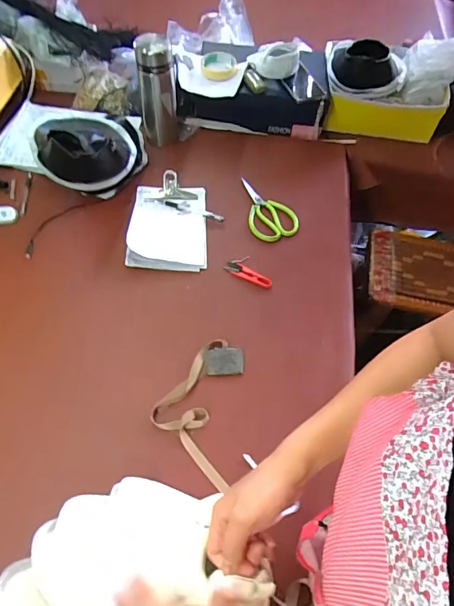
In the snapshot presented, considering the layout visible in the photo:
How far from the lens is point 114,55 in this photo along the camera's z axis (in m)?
1.133

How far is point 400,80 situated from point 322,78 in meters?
0.177

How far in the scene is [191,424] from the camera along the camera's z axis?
25.80 inches

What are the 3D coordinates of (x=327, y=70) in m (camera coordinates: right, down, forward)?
(0.233, -0.541, 0.960)

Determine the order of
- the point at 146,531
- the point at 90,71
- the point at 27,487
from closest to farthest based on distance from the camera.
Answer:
1. the point at 146,531
2. the point at 27,487
3. the point at 90,71

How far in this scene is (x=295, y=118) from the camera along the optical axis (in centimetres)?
97.2

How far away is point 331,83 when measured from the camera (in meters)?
0.946

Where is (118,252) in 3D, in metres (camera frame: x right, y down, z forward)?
(-0.227, -0.105, 0.865)

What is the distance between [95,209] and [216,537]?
2.351ft

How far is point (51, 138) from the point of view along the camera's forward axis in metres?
0.737

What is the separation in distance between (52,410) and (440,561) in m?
0.647

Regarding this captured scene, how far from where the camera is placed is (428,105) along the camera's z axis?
0.948 meters

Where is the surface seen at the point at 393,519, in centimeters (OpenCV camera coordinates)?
(10.3, 13.5, 25.7)

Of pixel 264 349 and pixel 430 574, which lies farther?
pixel 264 349

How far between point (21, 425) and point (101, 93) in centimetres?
81.1

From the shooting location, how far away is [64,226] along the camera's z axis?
0.867m

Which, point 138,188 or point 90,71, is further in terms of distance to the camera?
point 90,71

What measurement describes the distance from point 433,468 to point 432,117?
37.27 inches

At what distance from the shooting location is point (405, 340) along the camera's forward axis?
1.471 ft

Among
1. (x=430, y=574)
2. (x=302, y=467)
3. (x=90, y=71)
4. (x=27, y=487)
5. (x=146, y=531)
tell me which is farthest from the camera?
(x=90, y=71)

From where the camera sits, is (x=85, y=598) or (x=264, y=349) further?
(x=264, y=349)

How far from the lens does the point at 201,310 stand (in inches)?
30.11

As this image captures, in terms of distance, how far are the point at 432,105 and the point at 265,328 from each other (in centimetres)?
67.1
